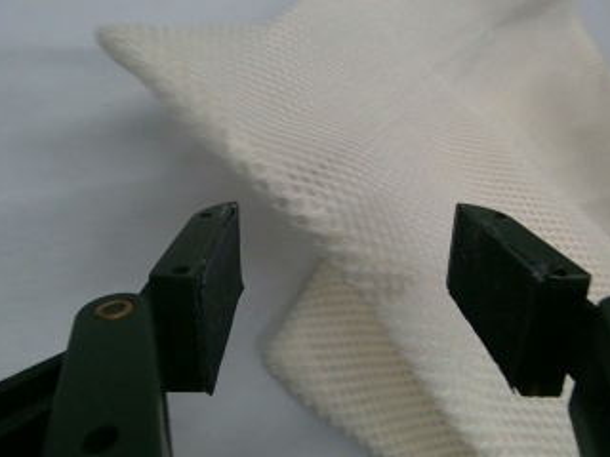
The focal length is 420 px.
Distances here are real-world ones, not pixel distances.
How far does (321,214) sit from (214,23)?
0.446ft

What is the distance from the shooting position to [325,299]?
0.597ft

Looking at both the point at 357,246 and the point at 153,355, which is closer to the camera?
the point at 153,355

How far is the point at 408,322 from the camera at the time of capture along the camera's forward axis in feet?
0.498

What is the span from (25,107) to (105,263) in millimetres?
71

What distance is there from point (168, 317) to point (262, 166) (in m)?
0.078

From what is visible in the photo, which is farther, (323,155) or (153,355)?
(323,155)

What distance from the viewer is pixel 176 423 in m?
0.143

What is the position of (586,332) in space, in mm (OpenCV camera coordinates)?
(49, 18, 72)

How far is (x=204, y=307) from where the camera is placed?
0.251 ft

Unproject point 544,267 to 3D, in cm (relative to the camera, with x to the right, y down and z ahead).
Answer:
(4.4, 0.7, 7.5)

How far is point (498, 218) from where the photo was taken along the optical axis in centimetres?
9.6

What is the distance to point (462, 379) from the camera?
14.9 cm

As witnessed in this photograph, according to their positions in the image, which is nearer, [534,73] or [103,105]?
[103,105]

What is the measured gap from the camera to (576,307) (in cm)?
7.3

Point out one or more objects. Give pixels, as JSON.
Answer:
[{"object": "cloth", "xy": [378, 191]}]

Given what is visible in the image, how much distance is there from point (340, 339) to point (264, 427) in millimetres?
47

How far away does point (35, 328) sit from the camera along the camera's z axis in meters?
0.136
